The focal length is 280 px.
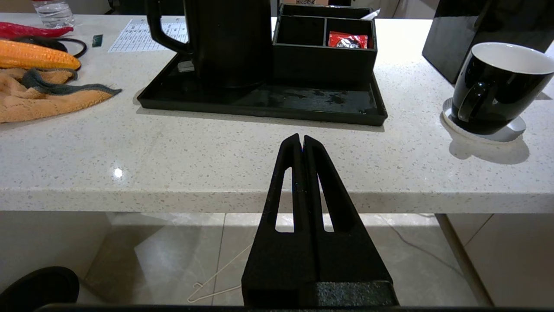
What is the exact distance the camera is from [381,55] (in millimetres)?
575

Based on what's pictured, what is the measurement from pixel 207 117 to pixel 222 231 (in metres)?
0.922

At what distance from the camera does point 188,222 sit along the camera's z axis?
1.268 metres

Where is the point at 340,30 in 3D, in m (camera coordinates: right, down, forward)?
(0.109, -0.230, 0.493)

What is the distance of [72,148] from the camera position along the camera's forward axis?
0.358 m

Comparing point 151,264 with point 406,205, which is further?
point 151,264

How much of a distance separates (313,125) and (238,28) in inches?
6.96

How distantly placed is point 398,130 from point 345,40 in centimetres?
19.6

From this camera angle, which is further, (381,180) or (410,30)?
(410,30)

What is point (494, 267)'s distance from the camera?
3.188 feet

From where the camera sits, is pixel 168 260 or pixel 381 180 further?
pixel 168 260

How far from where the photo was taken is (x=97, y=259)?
115.6 centimetres

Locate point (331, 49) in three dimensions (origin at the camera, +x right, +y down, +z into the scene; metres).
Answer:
(0.082, -0.174, 0.438)

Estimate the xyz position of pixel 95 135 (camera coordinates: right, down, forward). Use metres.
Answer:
(-0.248, -0.034, 0.376)

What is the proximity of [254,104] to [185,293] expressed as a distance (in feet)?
3.051

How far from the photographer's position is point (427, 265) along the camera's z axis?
1138 mm

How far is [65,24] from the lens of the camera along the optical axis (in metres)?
0.663

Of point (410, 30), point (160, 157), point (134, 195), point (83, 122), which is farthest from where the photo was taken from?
point (410, 30)

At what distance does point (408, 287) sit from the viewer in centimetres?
108.2

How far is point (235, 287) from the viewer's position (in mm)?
1084

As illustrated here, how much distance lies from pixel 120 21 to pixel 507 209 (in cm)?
87.3

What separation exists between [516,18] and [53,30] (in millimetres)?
887

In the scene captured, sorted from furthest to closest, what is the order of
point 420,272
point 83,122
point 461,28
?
point 420,272, point 461,28, point 83,122
